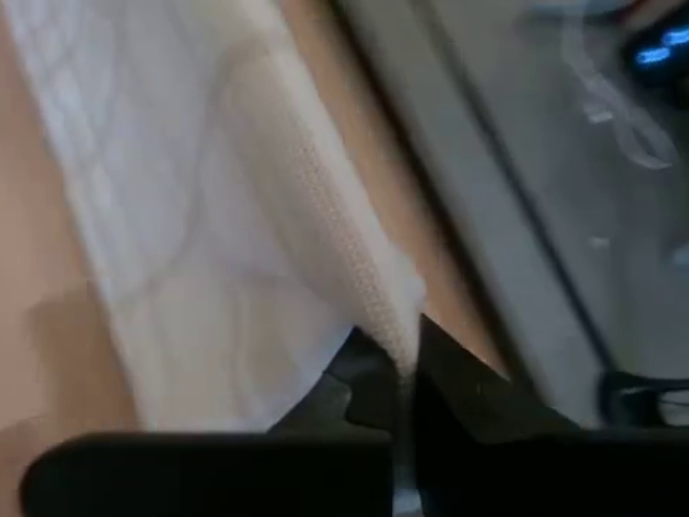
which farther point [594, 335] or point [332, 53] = Point [594, 335]
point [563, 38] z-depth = 2.12 metres
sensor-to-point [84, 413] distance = 0.24 metres
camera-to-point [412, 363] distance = 0.08 metres
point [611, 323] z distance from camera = 1.61 metres
